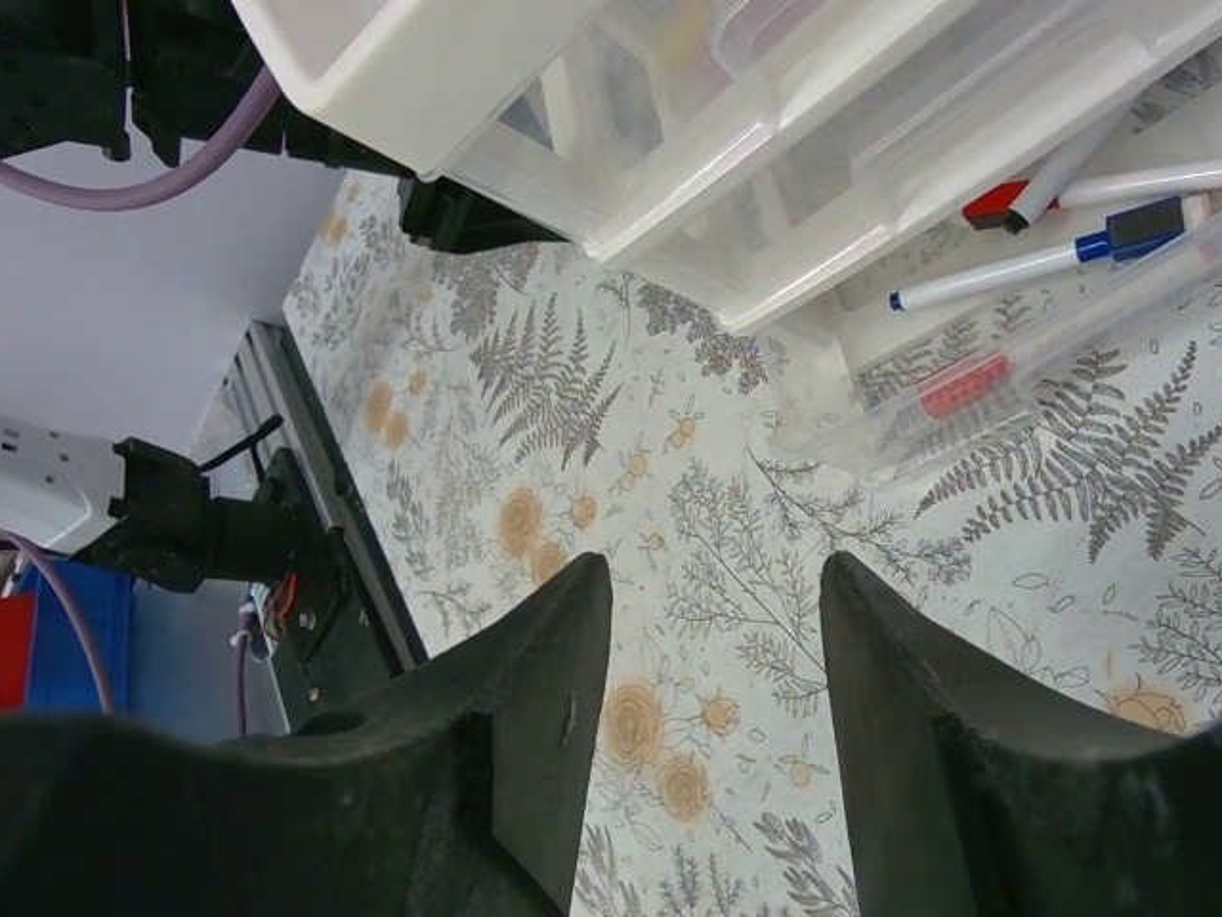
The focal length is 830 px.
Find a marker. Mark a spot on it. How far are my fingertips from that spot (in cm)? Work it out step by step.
Where the fingertips would meet: at (713, 569), depth ~ 14.9 cm
Marker: at (1152, 224), depth ~ 26.3 cm
Forward = object depth - fingertip depth = 26.3 - 14.9 = 11.4 cm
Right of the fingertips ~ 14.0 cm
Down from the fingertips ~ -9.7 cm
Distance = sqrt(forward**2 + right**2 + down**2) = sqrt(11.4**2 + 14.0**2 + (-9.7)**2) = 20.5 cm
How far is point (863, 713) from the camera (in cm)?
10.3
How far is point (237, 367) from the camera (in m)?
0.844
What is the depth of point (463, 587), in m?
0.507
